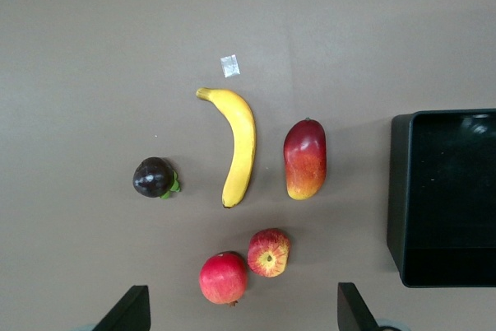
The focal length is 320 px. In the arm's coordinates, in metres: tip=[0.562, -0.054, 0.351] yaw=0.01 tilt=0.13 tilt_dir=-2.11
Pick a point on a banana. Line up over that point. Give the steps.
Banana: at (238, 146)
Where the gripper would land: (274, 165)
Error right in the picture ≈ -0.051 m
Error up in the picture ≈ 0.036 m
Picture right, in the arm's axes = (cos(yaw), sin(yaw)) = (cos(0.01), sin(0.01)) = (1.000, 0.010)
Picture up, in the arm's axes = (-sin(yaw), cos(yaw)) = (-0.010, 1.000)
Move = error right · picture right + error up · picture up = -0.051 · (1.000, 0.010) + 0.036 · (-0.010, 1.000) = (-0.051, 0.035) m
New position = tip + move = (0.562, -0.054) + (-0.051, 0.035) = (0.511, -0.019) m
Distance to move = √((-0.051)² + 0.035²) = 0.062 m
Lined up already (within 0.02 m)? 0.062 ≥ 0.02, so no
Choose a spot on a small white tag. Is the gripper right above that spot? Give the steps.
Small white tag: at (230, 67)
Where the gripper would land: (274, 165)
Error right in the picture ≈ -0.065 m
Error up in the picture ≈ 0.153 m
Picture right, in the arm's axes = (cos(yaw), sin(yaw)) = (cos(0.01), sin(0.01)) = (1.000, 0.010)
Picture up, in the arm's axes = (-sin(yaw), cos(yaw)) = (-0.010, 1.000)
Move = error right · picture right + error up · picture up = -0.065 · (1.000, 0.010) + 0.153 · (-0.010, 1.000) = (-0.067, 0.152) m
New position = tip + move = (0.562, -0.054) + (-0.067, 0.152) = (0.495, 0.098) m
Distance to move = √((-0.067)² + 0.152²) = 0.166 m
Lined up (within 0.02 m)? 0.166 ≥ 0.02, so no
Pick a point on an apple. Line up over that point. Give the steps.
Apple: at (269, 252)
Where the gripper would land: (274, 165)
Error right in the picture ≈ -0.006 m
Error up in the picture ≈ -0.121 m
Picture right, in the arm's axes = (cos(yaw), sin(yaw)) = (cos(0.01), sin(0.01)) = (1.000, 0.010)
Picture up, in the arm's axes = (-sin(yaw), cos(yaw)) = (-0.010, 1.000)
Move = error right · picture right + error up · picture up = -0.006 · (1.000, 0.010) + (-0.121) · (-0.010, 1.000) = (-0.005, -0.121) m
New position = tip + move = (0.562, -0.054) + (-0.005, -0.121) = (0.557, -0.175) m
Distance to move = √((-0.005)² + (-0.121)²) = 0.121 m
Lined up already (within 0.02 m)? 0.121 ≥ 0.02, so no
